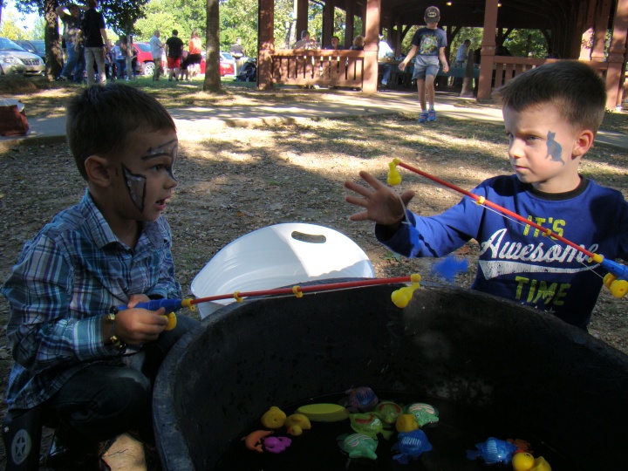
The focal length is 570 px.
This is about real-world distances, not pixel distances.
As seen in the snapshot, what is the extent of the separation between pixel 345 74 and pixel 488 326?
11247mm

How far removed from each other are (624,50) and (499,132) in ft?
16.7

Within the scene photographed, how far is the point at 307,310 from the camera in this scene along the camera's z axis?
5.76 ft

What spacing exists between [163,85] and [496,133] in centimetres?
958

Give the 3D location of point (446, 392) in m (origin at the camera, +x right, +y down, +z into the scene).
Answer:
(0.45, 0.53, 1.93)

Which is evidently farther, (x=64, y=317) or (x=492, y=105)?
(x=492, y=105)

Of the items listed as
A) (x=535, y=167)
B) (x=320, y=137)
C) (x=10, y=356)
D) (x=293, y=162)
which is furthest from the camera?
(x=320, y=137)

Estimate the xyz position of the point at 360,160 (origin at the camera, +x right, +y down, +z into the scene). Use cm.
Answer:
(44, -72, 543)

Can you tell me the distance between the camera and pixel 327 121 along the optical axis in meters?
7.54

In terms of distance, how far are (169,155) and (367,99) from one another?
9.56m

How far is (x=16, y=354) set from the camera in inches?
55.7

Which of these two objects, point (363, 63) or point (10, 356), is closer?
point (10, 356)

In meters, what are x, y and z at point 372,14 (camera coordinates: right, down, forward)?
(1.22, -4.57, 11.80)

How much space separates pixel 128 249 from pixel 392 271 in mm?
1823

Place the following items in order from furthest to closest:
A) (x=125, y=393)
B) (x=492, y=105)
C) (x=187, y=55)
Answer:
1. (x=187, y=55)
2. (x=492, y=105)
3. (x=125, y=393)

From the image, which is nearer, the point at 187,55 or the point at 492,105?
the point at 492,105

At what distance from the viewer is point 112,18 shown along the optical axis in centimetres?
1775

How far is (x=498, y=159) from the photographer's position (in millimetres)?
5582

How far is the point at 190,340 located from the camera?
1332mm

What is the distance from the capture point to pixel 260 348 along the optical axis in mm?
1686

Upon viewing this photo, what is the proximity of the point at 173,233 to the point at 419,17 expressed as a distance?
20.4 m

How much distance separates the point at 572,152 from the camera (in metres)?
1.80

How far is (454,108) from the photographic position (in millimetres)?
9750
